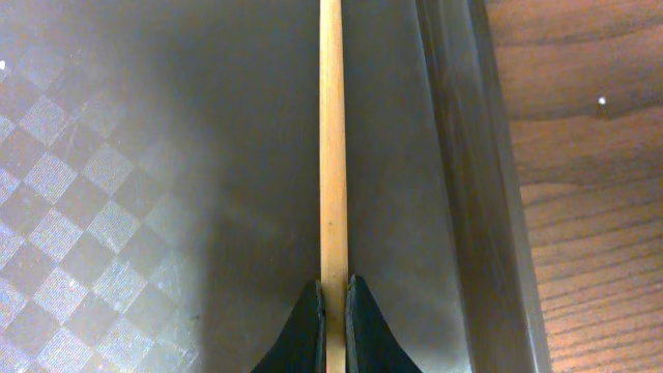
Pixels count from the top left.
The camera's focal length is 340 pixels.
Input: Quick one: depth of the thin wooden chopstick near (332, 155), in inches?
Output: 4.0 in
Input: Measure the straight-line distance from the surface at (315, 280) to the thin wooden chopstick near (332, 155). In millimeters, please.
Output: 37 mm
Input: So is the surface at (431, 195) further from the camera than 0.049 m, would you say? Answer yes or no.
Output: yes
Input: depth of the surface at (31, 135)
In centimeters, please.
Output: 10.4 cm
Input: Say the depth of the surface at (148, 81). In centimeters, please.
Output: 10.6 cm
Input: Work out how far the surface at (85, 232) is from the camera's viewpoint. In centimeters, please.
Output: 10.2 cm
